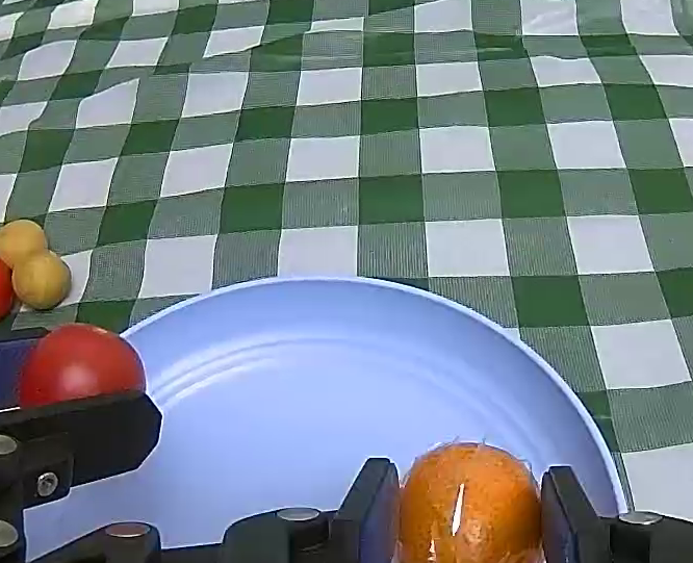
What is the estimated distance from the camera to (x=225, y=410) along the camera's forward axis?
27.3cm

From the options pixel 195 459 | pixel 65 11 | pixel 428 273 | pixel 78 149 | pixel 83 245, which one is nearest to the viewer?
pixel 195 459

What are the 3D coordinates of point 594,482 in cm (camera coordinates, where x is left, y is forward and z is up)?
(-7.2, 21.6, -5.9)

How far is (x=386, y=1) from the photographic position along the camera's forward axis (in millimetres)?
446

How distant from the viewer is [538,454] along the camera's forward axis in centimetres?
24.0

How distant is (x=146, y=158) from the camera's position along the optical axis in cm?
37.8

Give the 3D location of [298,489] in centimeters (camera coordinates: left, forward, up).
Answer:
(1.7, 25.2, -6.8)

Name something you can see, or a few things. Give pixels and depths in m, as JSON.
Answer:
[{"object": "red tomato", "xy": [80, 363], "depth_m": 0.168}, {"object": "cloth", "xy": [582, 17], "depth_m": 0.417}, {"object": "plate", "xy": [291, 372], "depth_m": 0.280}]

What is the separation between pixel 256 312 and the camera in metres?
0.28

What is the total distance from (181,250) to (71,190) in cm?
8.2

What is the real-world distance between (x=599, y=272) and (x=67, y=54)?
346 mm

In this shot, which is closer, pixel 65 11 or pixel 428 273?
pixel 428 273

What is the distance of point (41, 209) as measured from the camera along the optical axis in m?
0.37

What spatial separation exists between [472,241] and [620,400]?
94mm

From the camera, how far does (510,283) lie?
30.7 centimetres

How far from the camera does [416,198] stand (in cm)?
33.9

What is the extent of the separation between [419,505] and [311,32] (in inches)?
13.72

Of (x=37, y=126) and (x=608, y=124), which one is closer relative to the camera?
(x=608, y=124)
